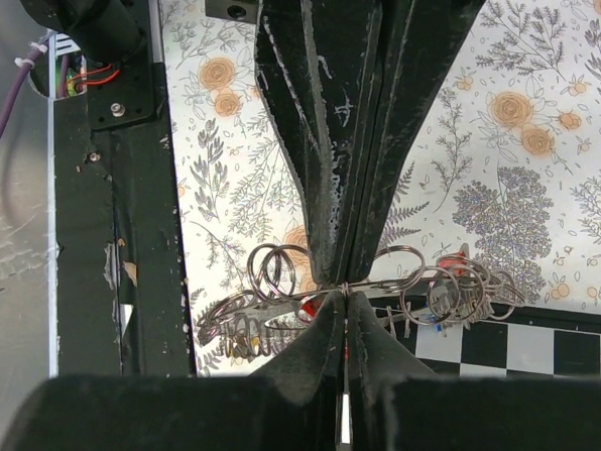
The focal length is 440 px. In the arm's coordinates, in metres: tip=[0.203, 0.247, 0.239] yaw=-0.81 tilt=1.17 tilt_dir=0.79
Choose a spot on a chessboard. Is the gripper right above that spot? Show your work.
Chessboard: pixel (548, 343)
Where the gripper would land: (346, 300)
Offset right in the picture ≈ 0.141 m
Offset up in the picture ≈ 0.001 m
Picture right, in the arm's axes = (cos(yaw), sin(yaw)) = (cos(-0.81), sin(-0.81)) = (0.689, -0.724)
Picture up, in the arm's axes = (-sin(yaw), cos(yaw)) = (0.724, 0.689)
Move = offset right × picture right + offset up × picture up = 0.141 × (0.689, -0.724) + 0.001 × (0.724, 0.689) = (0.098, -0.101) m
Target = tip + move = (0.203, 0.247) + (0.098, -0.101) = (0.301, 0.146) m
Distance to move = √(0.098² + (-0.101)²) = 0.141 m
Lined up (within 0.02 m)? 0.141 ≥ 0.02, so no
